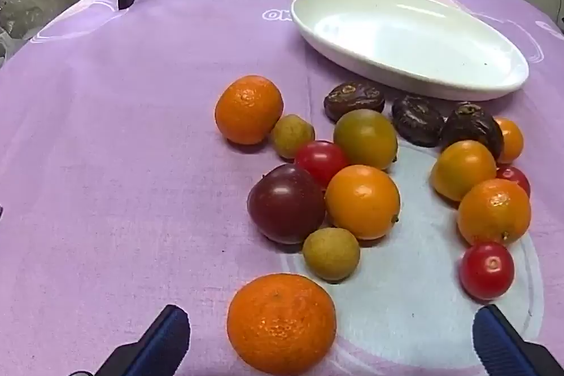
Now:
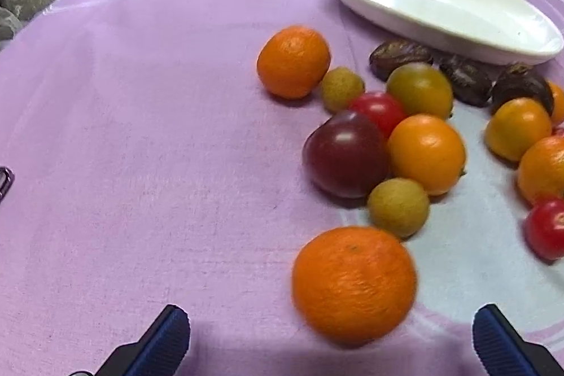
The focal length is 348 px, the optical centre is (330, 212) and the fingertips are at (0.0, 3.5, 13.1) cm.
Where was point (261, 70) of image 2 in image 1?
[217, 118]
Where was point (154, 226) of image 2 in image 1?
[120, 264]
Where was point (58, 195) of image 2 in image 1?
[40, 231]
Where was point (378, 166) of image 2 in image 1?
[314, 215]
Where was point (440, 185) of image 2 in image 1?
[371, 232]
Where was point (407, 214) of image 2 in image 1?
[333, 262]
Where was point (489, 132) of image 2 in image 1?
[434, 173]
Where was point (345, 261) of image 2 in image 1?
[266, 307]
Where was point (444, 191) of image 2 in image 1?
[378, 236]
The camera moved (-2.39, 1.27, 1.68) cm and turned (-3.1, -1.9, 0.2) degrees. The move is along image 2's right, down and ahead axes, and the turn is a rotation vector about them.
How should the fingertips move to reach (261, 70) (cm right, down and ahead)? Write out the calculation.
Same point in image 1: (217, 118)
Lens distortion: too large to triangulate
Estimated depth: about 18.5 cm
Right of the camera: about -4.0 cm
Down from the camera: about -8.2 cm
Offset = (right, down, depth) - fingertips = (-4.0, -8.2, 18.5) - (0.0, 3.5, 13.1) = (-4.0, -11.7, 5.4) cm
Between the fingers? no
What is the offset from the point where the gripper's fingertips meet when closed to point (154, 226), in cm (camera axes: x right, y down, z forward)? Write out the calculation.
Same point in image 1: (120, 264)
Lens distortion: too large to triangulate
Estimated depth: about 14.7 cm
Right of the camera: about -8.1 cm
Down from the camera: about 0.6 cm
Offset = (right, down, depth) - fingertips = (-8.1, 0.6, 14.7) - (0.0, 3.5, 13.1) = (-8.1, -2.9, 1.6) cm
Between the fingers? no
